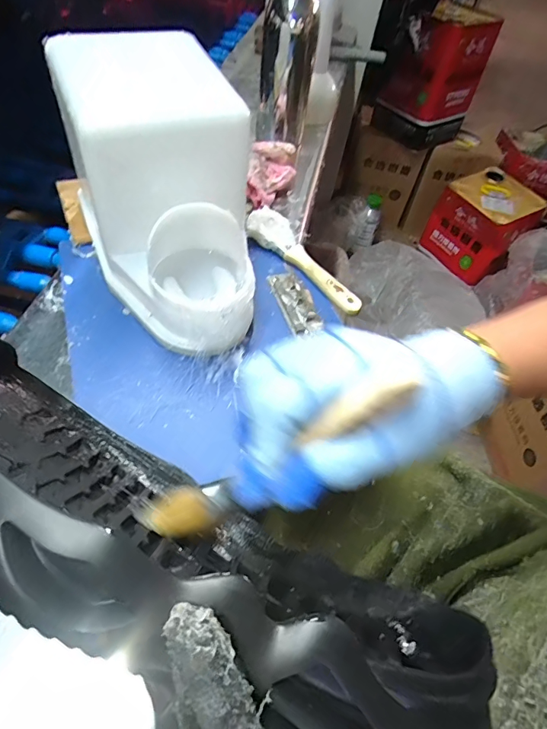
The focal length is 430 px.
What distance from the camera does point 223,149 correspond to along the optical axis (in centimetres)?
35.9

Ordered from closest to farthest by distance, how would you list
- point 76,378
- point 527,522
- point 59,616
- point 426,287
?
1. point 59,616
2. point 76,378
3. point 527,522
4. point 426,287

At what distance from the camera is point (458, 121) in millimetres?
1666

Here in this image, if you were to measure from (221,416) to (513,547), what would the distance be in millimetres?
269

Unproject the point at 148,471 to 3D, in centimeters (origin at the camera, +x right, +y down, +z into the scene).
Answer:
(-7.8, 6.6, 26.5)

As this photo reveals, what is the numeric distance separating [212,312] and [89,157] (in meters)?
0.14

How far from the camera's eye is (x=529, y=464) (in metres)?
1.04

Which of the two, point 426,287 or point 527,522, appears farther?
point 426,287

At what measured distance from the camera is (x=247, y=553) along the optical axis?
0.24 meters

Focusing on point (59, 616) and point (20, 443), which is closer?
point (59, 616)

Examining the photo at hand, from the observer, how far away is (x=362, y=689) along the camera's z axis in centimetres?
16.9

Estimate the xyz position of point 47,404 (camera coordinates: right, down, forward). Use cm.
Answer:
(-13.7, 2.4, 26.0)

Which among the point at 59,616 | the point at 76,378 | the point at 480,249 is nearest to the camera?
the point at 59,616

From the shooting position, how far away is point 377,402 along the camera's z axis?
178mm

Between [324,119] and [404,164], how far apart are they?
991 millimetres

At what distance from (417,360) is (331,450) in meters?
0.06

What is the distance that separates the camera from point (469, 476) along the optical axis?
43.8 centimetres

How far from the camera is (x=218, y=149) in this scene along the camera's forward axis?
0.36 metres

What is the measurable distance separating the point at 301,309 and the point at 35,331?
0.25 meters

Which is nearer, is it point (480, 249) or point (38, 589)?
point (38, 589)

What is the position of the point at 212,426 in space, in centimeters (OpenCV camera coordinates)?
(-4.9, 5.0, 34.5)

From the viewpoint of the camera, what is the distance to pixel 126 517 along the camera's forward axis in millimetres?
228

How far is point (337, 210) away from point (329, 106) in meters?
0.76
